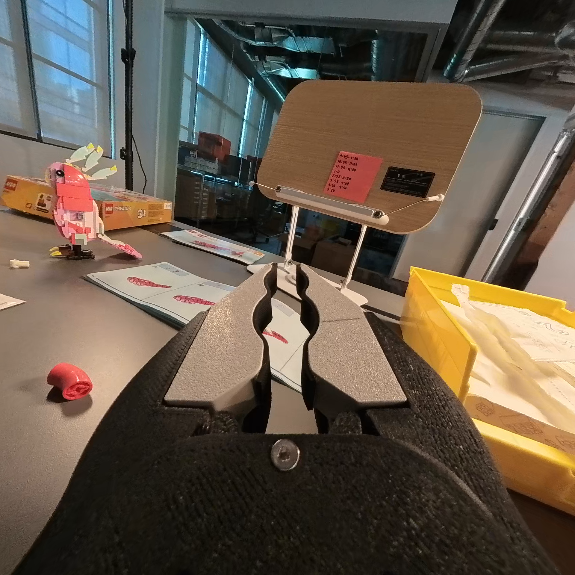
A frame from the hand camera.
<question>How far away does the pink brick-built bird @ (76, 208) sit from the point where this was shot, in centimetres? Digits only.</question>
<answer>33.1</answer>
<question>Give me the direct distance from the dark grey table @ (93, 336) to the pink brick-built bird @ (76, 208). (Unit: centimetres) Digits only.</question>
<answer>21.7</answer>
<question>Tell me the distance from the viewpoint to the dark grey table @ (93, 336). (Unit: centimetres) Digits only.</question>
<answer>22.3</answer>
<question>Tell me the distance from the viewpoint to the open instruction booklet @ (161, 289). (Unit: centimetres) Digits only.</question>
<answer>33.1</answer>
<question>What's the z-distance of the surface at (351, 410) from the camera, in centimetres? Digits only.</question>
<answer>6.4</answer>
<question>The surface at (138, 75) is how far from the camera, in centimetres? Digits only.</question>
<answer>284.7</answer>
